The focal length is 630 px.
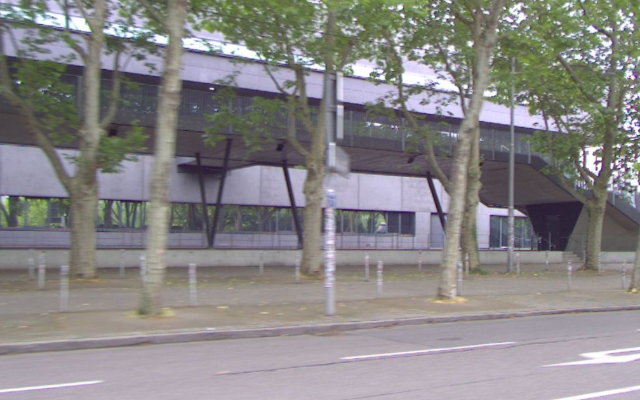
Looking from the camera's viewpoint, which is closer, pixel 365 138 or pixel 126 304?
pixel 126 304

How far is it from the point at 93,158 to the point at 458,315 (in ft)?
35.5

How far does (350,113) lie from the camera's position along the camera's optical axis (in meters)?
29.7

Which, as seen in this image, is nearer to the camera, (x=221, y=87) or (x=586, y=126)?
(x=221, y=87)

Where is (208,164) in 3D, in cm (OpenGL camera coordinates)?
(-687, 211, -3876)

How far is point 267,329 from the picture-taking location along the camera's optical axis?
1083cm

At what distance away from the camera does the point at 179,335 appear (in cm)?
1004

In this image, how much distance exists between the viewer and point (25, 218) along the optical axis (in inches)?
1332

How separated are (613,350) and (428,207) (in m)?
39.6

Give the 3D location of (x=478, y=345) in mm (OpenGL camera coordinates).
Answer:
(2248, -1972, -8771)

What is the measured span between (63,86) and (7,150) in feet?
52.5

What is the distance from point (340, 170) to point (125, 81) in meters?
9.97

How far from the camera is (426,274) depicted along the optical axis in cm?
2171

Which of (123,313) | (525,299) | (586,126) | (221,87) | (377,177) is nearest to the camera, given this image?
(123,313)

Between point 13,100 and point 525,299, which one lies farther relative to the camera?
point 13,100

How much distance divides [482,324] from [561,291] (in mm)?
7115

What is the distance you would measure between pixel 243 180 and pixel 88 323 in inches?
1180

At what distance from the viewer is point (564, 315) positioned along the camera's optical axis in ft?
41.1

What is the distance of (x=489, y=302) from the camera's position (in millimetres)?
14347

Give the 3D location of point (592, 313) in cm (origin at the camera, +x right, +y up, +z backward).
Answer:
(563, -226, -1285)

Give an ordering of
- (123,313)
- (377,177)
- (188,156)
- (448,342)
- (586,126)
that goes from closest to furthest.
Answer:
(448,342) → (123,313) → (586,126) → (188,156) → (377,177)

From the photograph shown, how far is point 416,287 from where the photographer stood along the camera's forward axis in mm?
17330

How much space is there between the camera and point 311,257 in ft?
69.0
